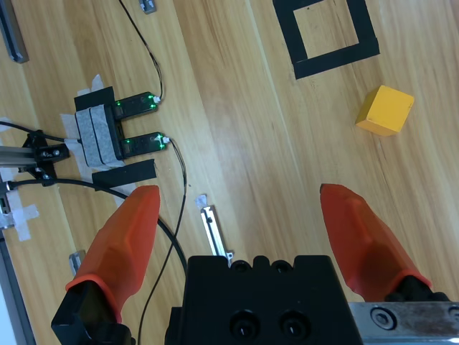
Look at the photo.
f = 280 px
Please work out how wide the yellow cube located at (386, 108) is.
4.8 cm
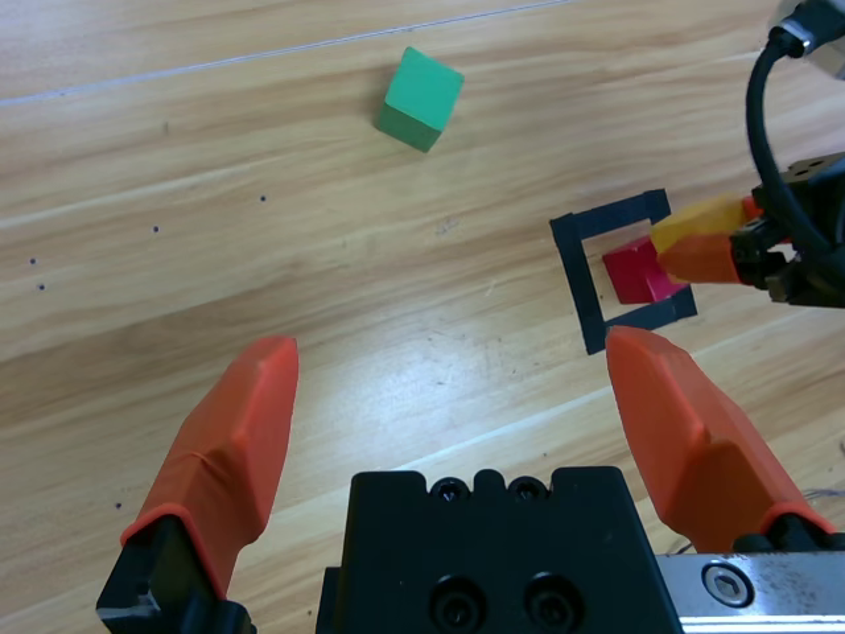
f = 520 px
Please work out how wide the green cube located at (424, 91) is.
4.0 cm
